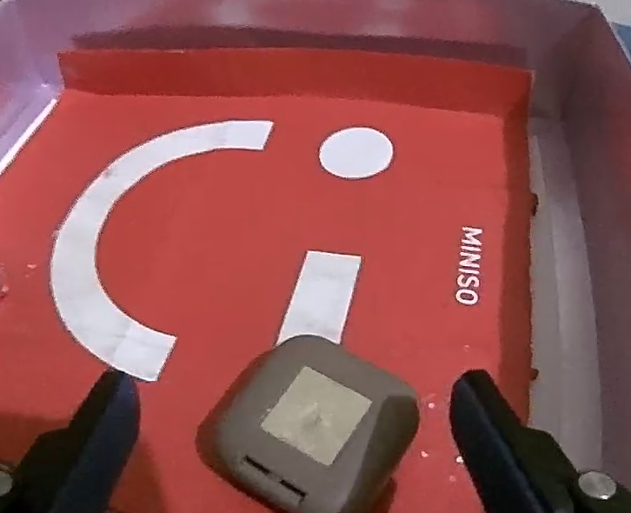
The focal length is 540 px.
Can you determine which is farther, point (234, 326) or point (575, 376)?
point (234, 326)

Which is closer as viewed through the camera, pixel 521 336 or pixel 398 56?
pixel 521 336

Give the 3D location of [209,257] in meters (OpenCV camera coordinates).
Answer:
(-0.041, 0.001, 0.203)

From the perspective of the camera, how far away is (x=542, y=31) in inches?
8.32

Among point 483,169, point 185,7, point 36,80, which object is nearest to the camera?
point 483,169

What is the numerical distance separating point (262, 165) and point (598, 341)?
6.15 inches

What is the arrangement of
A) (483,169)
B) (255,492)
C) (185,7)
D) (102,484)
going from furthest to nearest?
(185,7) → (483,169) → (255,492) → (102,484)

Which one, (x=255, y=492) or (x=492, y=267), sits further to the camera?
(x=492, y=267)

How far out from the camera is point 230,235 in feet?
0.688

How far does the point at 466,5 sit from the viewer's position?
21.3 centimetres

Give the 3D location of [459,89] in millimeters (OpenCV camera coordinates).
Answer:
(68, -78, 237)

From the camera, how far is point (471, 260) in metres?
0.193

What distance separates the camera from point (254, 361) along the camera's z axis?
0.570 feet

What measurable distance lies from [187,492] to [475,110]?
20.4 centimetres

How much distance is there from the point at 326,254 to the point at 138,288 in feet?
0.238

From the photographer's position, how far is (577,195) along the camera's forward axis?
20.7cm

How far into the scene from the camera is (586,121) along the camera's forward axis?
20.3 cm

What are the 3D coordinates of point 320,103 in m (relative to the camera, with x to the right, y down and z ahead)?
(0.003, -0.075, 0.255)

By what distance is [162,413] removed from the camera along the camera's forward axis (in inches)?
6.36

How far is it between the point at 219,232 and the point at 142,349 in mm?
58

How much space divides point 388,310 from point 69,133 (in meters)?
0.195

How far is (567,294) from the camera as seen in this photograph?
0.588ft

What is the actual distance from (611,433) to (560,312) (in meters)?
0.050
